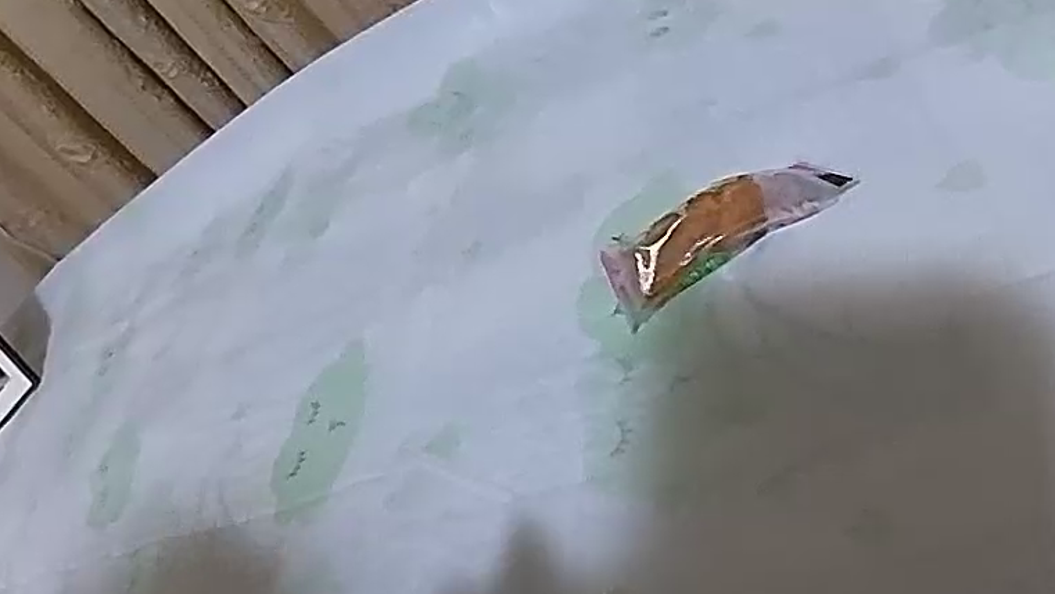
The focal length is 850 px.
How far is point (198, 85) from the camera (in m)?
0.95
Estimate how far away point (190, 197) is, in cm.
51.3
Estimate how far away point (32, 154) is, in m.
1.05
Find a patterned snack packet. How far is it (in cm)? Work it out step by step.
Pixel: (646, 267)
Edge pixels: (613, 290), (809, 165)
Size in pixels = √((809 − 613)² + (290 − 165)²) = 232 px
Real size ≈ 6.3 cm
Depth = focal length × real size / size in pixels = 850 × 6.3 / 232 = 23.1 cm
